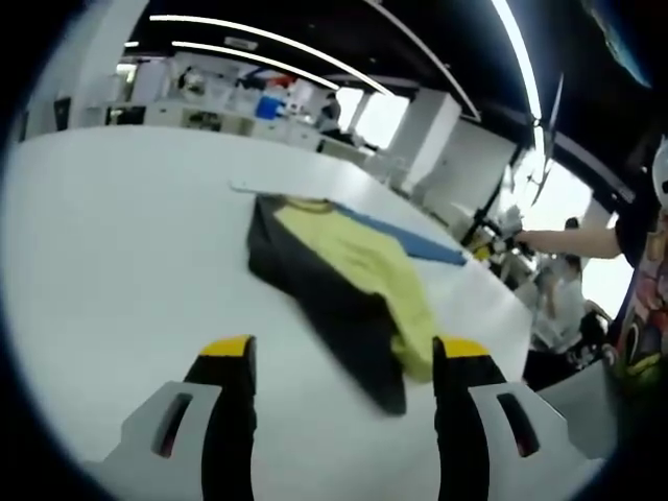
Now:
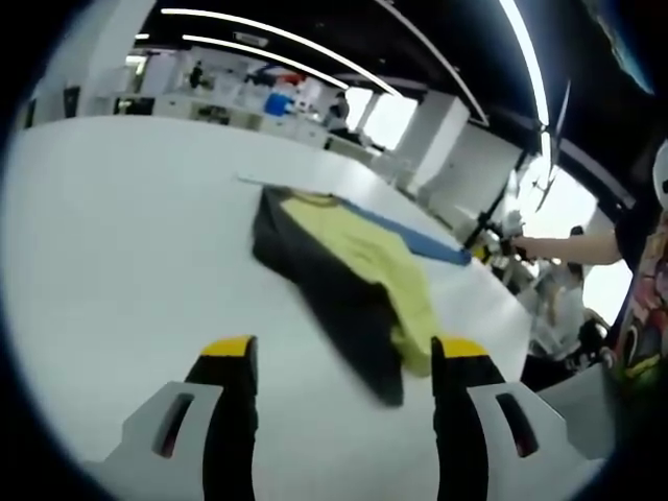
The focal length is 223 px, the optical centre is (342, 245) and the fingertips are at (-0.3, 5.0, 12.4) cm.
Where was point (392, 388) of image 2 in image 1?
[394, 397]
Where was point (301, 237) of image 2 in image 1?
[296, 247]
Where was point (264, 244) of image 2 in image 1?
[259, 256]
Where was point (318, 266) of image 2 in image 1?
[315, 277]
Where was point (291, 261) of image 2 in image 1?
[287, 273]
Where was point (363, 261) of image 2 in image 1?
[360, 268]
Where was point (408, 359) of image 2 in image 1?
[409, 367]
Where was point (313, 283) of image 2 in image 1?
[310, 294]
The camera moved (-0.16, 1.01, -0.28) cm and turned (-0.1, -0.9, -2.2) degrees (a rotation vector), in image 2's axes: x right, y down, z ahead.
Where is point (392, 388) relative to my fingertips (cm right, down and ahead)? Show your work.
Match in image 1: (394, 397)
Lens distortion: too large to triangulate
Estimated depth ~ 18.0 cm
Right of the camera ~ 4.8 cm
Down from the camera ~ 13.9 cm
From the fingertips = (right, down, depth) - fingertips = (4.8, 13.9, 18.0) - (-0.3, 5.0, 12.4) = (5.1, 8.9, 5.6) cm
Between the fingers? no
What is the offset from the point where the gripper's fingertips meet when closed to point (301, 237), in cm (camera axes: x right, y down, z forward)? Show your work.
Match in image 1: (296, 247)
Lens distortion: small
Corrected for the turn = (296, 247) rotated by (0.1, 0.9, 2.2) degrees = (300, 245)
Parallax in y = 245 - 237 = 8 px, too small to triangulate
Estimated depth ~ 28.5 cm
Right of the camera ~ -5.4 cm
Down from the camera ~ -1.1 cm
From the fingertips = (right, down, depth) - fingertips = (-5.4, -1.1, 28.5) - (-0.3, 5.0, 12.4) = (-5.1, -6.1, 16.1) cm
Between the fingers? no
